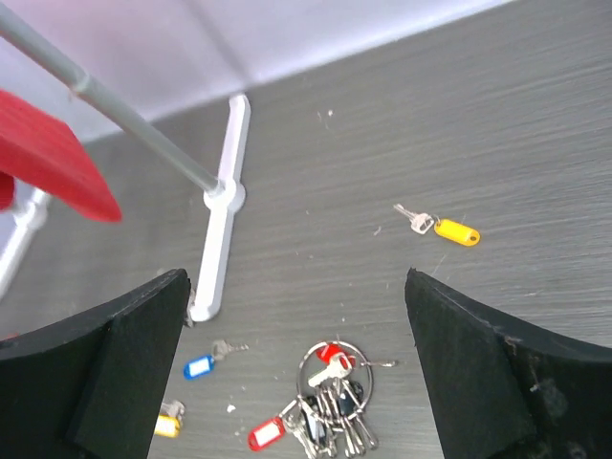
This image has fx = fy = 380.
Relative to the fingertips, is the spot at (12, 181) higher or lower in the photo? In the photo, the spot at (12, 181) appears higher than the fingertips.
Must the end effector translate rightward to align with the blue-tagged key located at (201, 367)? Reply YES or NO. NO
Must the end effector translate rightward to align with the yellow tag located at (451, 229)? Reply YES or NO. YES
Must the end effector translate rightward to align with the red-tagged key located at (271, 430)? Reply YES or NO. NO
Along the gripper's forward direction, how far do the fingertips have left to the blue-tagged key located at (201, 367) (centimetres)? 9.1 centimetres in the pointing direction.
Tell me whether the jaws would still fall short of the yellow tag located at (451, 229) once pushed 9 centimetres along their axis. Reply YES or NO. YES
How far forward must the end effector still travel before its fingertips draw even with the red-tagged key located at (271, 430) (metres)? Roughly 0.014 metres ahead of the tips.
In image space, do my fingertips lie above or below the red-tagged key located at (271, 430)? In the picture, the fingertips are above the red-tagged key located at (271, 430).
